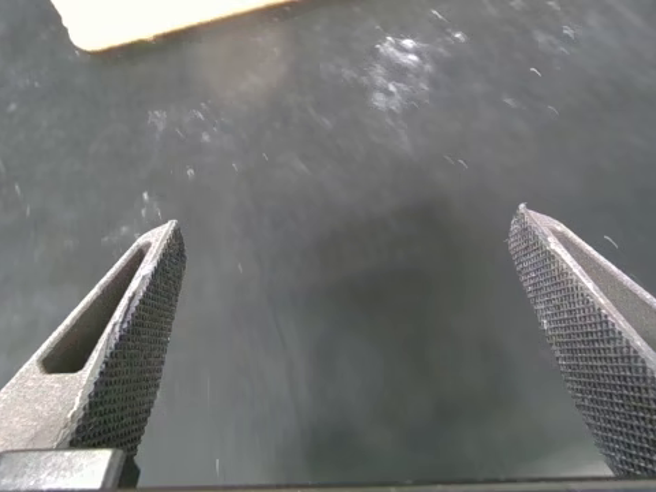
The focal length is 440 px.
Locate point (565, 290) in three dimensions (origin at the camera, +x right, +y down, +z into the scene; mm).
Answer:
(53, 10, 101)

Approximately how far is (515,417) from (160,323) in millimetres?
264

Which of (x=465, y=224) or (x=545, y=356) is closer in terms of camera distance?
(x=545, y=356)

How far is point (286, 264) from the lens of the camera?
33.2 centimetres

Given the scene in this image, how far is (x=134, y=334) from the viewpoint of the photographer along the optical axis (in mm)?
90

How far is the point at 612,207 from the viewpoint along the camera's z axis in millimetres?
347

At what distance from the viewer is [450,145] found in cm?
37.2

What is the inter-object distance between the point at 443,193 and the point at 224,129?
193 millimetres

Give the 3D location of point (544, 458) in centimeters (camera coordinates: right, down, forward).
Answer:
(13.6, 13.4, 28.2)

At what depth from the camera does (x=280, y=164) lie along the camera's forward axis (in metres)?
0.366

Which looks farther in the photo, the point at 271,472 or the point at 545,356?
the point at 545,356

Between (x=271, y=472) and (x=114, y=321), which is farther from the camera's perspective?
(x=271, y=472)

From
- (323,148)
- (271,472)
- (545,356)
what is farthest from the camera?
(323,148)

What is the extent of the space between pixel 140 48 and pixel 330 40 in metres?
0.187

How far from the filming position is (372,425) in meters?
0.289

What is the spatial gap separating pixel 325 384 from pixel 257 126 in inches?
8.79

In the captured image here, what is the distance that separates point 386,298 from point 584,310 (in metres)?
0.229

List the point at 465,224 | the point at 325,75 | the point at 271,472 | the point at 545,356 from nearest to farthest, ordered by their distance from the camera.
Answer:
the point at 271,472, the point at 545,356, the point at 465,224, the point at 325,75

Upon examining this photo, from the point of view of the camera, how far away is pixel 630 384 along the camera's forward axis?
81mm

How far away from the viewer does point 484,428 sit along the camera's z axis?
0.288 m

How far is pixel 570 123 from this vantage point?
37.9 centimetres

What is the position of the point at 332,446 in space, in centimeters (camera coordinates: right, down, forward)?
(0.3, 12.9, 28.4)
